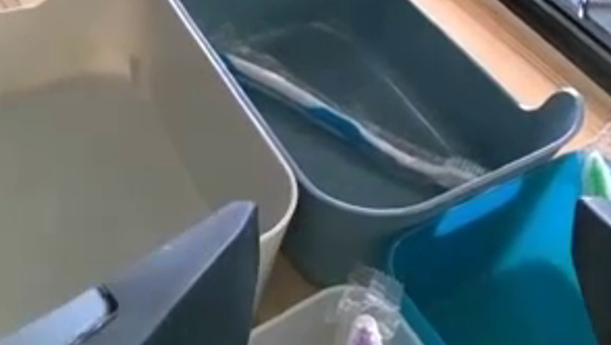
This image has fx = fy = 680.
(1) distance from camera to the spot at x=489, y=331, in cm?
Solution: 29.9 centimetres or so.
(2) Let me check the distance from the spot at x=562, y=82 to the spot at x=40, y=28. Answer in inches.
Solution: Somewhere around 12.2 inches.
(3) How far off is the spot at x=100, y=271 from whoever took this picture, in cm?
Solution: I'd estimate 29.8 centimetres.
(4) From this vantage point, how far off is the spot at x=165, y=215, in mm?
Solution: About 320 millimetres.
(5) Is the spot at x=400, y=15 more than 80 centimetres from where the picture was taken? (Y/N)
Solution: N
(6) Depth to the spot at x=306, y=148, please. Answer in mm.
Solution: It's roughly 356 millimetres from the lens.
